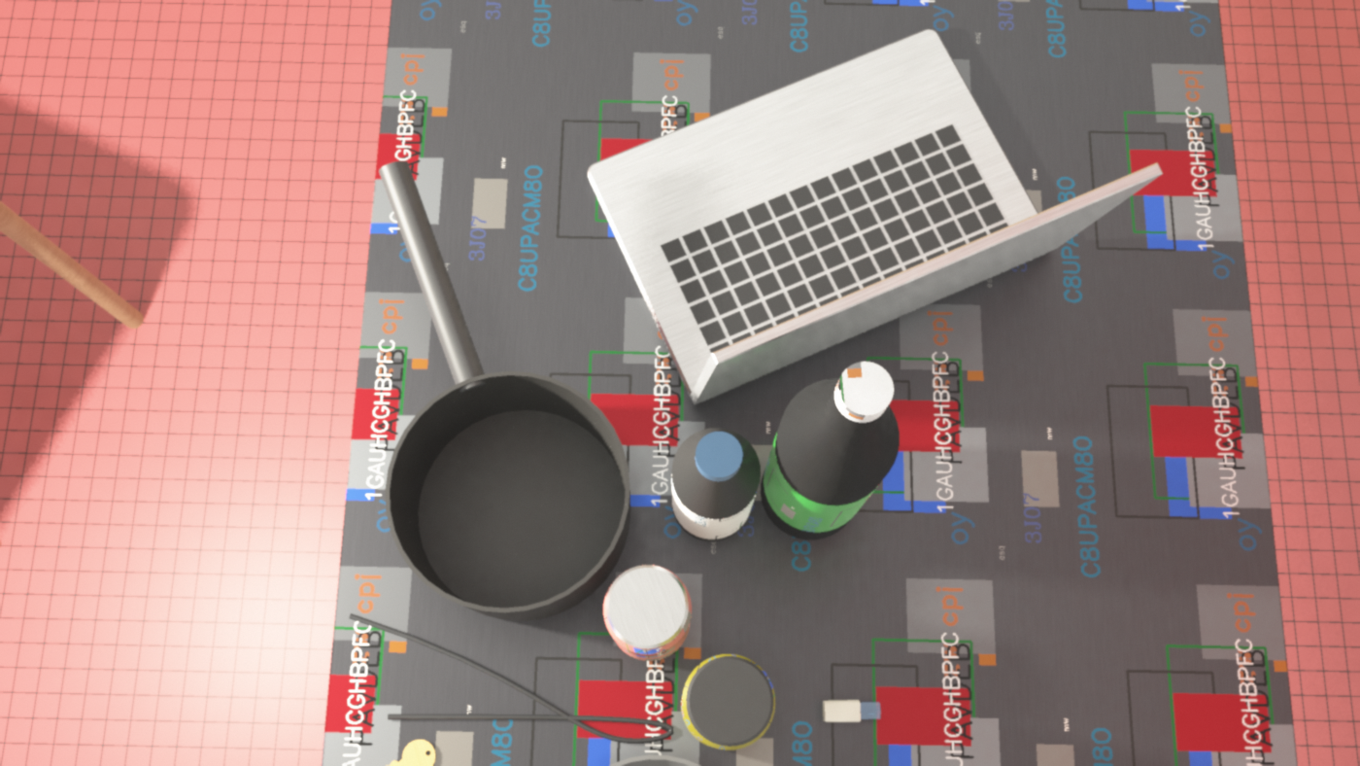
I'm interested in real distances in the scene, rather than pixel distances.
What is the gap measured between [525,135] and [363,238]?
3.216 ft

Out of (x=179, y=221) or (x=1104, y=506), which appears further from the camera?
(x=179, y=221)

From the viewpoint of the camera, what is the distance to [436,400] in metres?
0.91

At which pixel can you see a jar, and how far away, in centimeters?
(648,612), 85.7 centimeters

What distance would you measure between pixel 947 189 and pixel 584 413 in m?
0.35

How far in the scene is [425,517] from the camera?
0.98 m

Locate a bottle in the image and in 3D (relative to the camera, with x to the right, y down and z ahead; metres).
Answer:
(714, 483), at (0.022, 0.065, 0.833)

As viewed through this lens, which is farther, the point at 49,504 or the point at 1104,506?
the point at 49,504

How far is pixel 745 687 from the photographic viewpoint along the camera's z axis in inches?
32.05

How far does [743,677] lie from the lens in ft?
2.68

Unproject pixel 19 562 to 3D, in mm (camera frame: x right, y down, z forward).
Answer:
(-949, 258, 1843)

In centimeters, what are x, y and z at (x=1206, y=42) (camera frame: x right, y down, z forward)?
(44.8, -29.0, 109.2)

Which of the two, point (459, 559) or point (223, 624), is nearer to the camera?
point (459, 559)

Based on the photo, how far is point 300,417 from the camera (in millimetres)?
1902

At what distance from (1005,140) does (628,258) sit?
332mm

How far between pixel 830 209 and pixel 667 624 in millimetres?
374

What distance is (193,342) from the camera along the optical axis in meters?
1.93

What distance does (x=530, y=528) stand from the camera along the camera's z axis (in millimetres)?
974

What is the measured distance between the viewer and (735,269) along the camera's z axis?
40.20 inches
